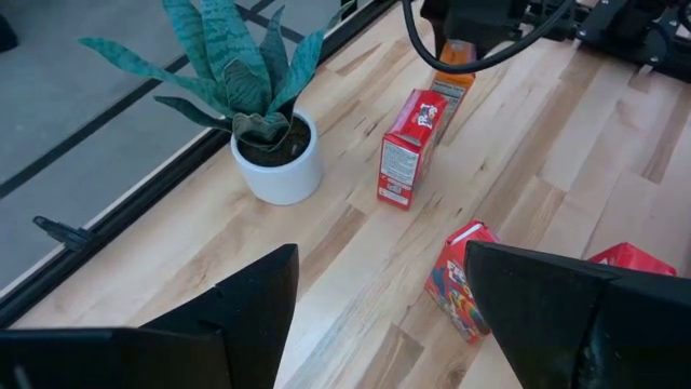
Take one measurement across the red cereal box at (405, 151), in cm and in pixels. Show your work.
Physical span: about 13.5 cm
Edges: (389, 202), (426, 91)
Apparent span = sqrt((426 - 389)^2 + (202 - 91)^2) = 117 px
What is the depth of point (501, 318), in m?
0.086
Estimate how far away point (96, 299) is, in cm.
37.3
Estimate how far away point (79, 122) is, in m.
1.713
